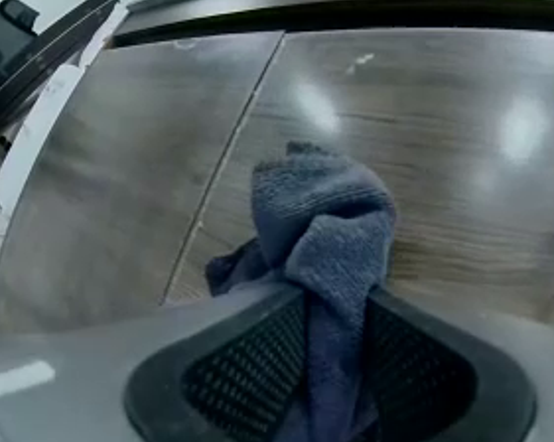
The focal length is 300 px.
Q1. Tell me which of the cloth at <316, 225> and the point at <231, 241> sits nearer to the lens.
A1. That would be the cloth at <316, 225>.

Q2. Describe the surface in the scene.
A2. It is a shiny, grey-brown surface with a wood-grain look and a seam running across it.

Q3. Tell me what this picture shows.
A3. A gripper with two dark, textured fingers holds a crumpled blue cloth over a glossy wood-grain surface.

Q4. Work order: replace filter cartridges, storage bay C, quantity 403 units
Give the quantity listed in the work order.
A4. 403 units

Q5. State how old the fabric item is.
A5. I can't tell its age from the photo.

